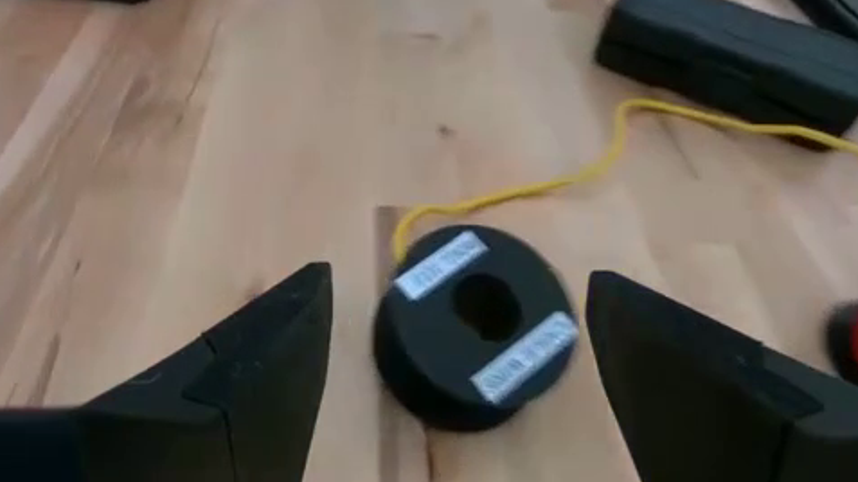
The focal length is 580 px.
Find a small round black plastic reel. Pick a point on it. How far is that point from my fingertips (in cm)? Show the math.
Where the fingertips would meet: pixel (467, 291), depth: about 10.9 cm
Small round black plastic reel: pixel (475, 330), depth: about 20.8 cm
Forward = object depth - fingertip depth = 20.8 - 10.9 = 9.9 cm
Right of the fingertips: about 1.3 cm
Down from the fingertips: about 3.1 cm
Straight-line distance = sqrt(forward^2 + right^2 + down^2) = sqrt(9.9^2 + 1.3^2 + 3.1^2) = 10.5 cm
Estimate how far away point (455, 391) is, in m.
0.182
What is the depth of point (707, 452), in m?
0.071
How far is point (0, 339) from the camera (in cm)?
21.2
